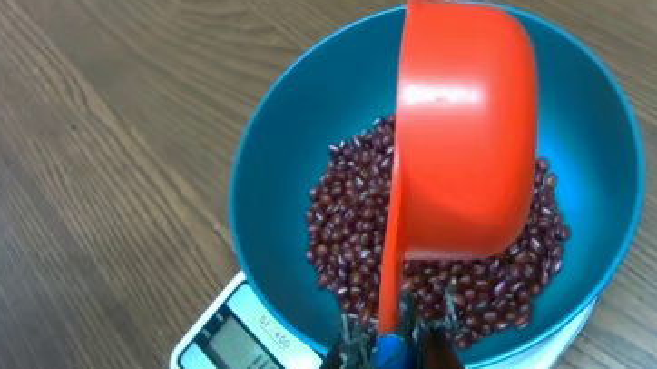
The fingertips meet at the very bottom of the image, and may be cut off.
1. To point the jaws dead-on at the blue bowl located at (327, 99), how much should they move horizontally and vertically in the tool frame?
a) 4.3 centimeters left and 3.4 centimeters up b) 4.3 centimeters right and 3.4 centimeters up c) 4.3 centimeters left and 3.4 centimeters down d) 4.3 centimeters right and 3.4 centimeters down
c)
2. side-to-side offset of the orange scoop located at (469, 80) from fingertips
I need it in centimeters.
1.1 centimeters right
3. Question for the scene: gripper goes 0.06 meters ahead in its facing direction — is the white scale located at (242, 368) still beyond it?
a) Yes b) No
a)
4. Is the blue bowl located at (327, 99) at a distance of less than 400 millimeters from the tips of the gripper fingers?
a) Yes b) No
a)
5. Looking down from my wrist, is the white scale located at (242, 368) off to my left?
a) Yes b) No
a)
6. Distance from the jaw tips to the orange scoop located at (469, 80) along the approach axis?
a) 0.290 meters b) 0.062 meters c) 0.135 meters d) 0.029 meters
d)
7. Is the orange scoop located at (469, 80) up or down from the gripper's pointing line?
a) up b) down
a)
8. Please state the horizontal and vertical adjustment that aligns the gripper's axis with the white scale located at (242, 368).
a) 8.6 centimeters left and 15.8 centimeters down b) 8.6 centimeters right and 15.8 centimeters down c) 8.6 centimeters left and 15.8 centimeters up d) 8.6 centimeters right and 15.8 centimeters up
a)
